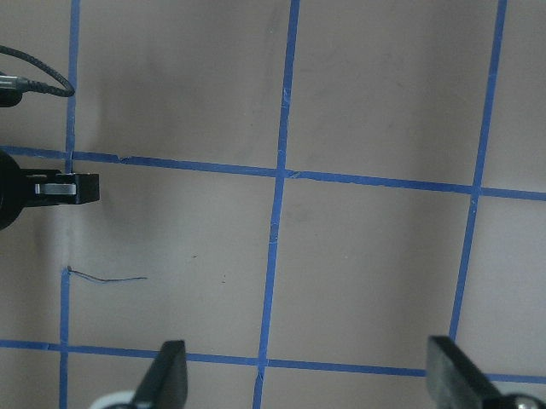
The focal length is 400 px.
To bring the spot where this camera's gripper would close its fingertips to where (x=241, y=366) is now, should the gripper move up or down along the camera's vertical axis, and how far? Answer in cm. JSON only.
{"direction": "down", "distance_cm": 14.7}

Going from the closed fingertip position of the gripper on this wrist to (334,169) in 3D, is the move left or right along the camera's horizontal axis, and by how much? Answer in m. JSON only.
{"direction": "right", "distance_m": 0.060}

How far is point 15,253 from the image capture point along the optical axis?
474 millimetres

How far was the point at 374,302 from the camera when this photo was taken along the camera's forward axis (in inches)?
19.46

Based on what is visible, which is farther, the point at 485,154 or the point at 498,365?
the point at 498,365

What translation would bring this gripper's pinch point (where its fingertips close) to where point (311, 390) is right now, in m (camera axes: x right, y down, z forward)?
(0.036, 0.181, 0.347)

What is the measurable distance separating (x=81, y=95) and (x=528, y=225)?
55.5 cm

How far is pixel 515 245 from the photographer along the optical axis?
1.606 ft

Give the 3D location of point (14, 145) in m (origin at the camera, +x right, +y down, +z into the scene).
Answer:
(-0.302, -0.069, 0.458)

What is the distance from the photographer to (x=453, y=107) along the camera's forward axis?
0.47 m

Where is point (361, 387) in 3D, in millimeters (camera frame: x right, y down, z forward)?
(111, 235, 509)

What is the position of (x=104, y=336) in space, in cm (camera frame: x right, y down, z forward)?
(-21.1, 16.4, 49.0)

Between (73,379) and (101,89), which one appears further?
(73,379)

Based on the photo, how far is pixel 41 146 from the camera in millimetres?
459

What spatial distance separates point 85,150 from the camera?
0.46 m

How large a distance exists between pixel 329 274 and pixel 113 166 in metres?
0.29

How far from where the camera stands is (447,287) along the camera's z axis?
0.49 meters

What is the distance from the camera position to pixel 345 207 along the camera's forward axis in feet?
1.57

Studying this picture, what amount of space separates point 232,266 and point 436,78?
1.072 feet

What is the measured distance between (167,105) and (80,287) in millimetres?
244

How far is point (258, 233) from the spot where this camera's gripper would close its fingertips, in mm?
321

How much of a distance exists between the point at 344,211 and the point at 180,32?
27.9 centimetres

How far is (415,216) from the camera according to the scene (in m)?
0.48

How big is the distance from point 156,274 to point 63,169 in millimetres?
164

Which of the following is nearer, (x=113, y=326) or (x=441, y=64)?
(x=441, y=64)
